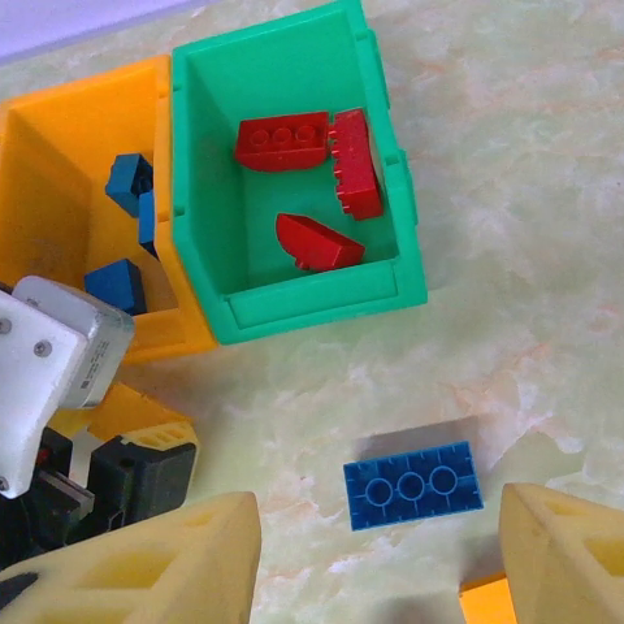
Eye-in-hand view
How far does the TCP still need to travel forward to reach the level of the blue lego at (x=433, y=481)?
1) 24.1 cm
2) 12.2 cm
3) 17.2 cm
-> 2
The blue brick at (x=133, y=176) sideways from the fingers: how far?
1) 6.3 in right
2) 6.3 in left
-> 2
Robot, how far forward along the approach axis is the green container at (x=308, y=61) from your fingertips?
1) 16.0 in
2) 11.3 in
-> 2
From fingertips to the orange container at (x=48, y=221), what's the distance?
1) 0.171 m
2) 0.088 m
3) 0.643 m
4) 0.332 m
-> 4
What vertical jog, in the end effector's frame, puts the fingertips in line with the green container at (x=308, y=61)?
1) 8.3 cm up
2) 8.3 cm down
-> 1
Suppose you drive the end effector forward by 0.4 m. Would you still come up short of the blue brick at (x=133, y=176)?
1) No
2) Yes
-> 1
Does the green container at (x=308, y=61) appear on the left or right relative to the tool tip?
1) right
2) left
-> 2
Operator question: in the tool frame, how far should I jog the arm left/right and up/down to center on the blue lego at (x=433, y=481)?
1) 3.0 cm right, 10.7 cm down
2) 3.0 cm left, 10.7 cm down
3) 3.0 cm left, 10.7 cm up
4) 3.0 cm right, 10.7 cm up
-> 1
